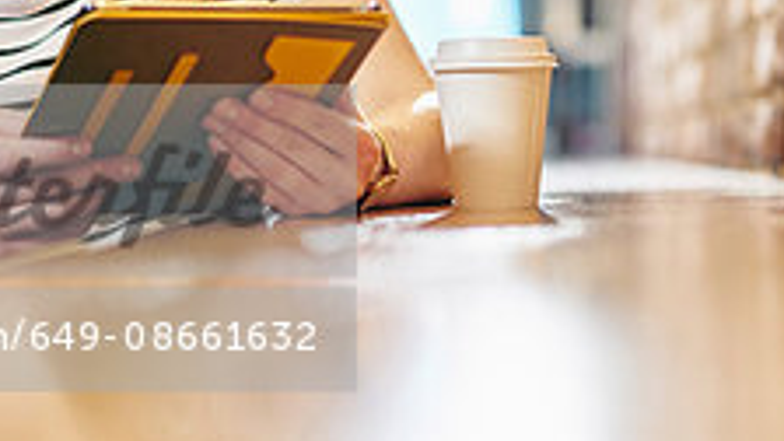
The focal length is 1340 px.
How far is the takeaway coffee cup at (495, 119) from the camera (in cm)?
112.1
